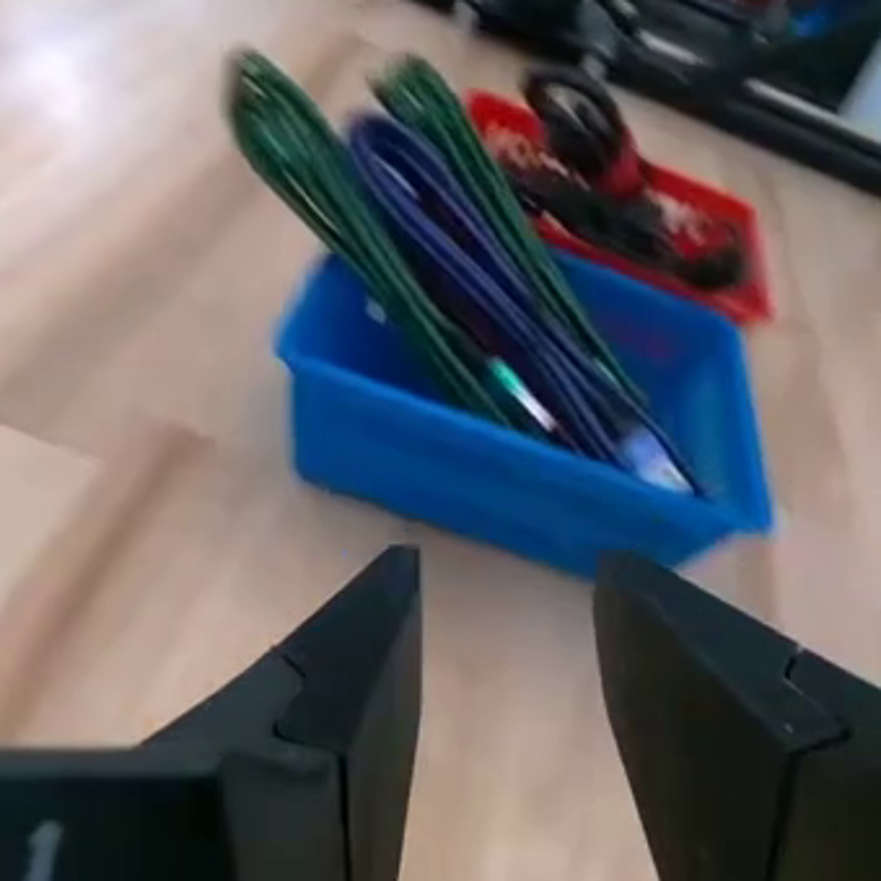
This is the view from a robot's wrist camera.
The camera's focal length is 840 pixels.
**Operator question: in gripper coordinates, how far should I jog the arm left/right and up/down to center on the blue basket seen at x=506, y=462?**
right by 0.9 cm; down by 3.3 cm

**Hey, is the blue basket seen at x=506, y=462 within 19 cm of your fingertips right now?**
yep

